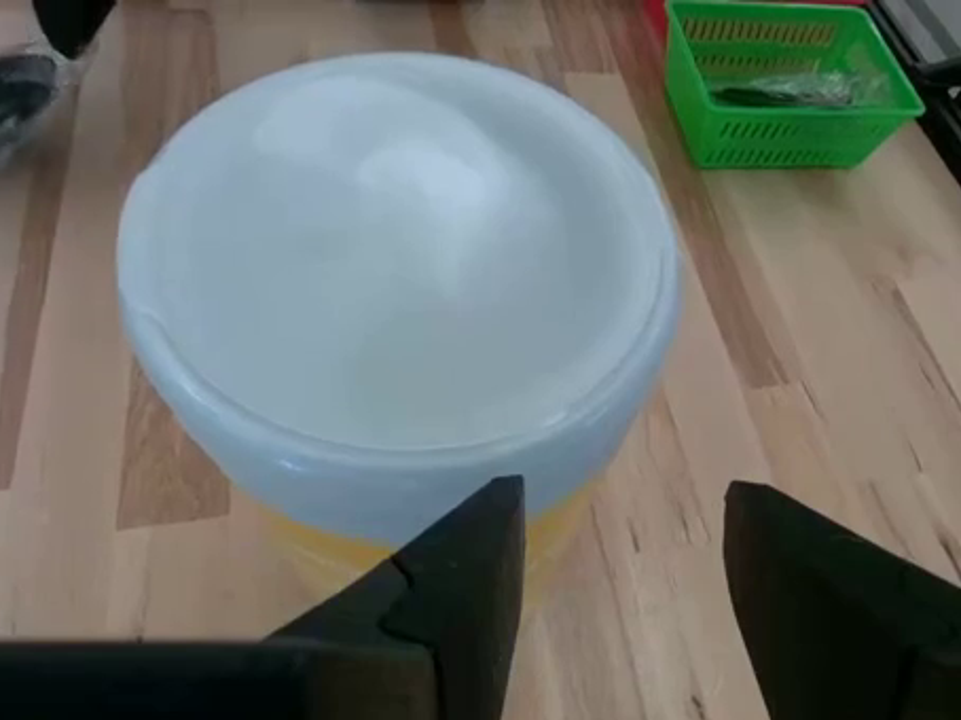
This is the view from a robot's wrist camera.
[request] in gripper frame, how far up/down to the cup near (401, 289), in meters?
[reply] You'd move 0.028m up.
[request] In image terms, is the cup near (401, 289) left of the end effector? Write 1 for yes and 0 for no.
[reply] 1
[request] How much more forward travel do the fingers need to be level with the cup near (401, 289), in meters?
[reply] Estimated 0.027m.
